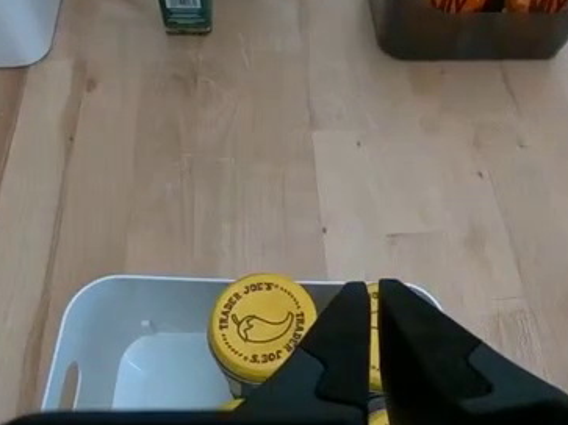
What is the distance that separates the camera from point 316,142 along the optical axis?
16.26 inches

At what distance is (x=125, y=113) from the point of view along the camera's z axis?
1.391ft

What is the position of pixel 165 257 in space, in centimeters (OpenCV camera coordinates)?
(-8.3, 3.1, 36.2)

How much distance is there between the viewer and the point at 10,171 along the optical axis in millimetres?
395

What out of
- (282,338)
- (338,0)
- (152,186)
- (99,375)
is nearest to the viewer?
(282,338)

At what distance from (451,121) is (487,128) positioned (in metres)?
0.031

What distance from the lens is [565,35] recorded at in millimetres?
439

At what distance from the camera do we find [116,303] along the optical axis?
0.287 m

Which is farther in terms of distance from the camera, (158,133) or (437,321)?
(158,133)

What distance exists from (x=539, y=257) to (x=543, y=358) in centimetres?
7.6

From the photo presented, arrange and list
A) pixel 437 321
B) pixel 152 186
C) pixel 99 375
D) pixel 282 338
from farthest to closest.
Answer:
pixel 152 186 > pixel 99 375 > pixel 282 338 > pixel 437 321

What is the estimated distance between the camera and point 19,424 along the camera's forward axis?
37 millimetres

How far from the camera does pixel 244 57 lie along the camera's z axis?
459 mm

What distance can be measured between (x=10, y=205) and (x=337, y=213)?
23.8 centimetres

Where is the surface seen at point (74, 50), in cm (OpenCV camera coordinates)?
(-18.2, -14.1, 45.7)

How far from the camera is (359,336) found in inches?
3.06

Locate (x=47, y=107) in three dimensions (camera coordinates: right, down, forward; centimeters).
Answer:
(-19.1, -8.6, 42.6)

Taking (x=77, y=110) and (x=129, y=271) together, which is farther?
(x=77, y=110)

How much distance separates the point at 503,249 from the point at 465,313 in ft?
0.202

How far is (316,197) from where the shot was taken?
38.8 cm

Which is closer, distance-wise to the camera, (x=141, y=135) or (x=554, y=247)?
(x=554, y=247)

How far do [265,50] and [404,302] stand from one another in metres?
0.407

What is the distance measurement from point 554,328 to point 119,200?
1.065ft
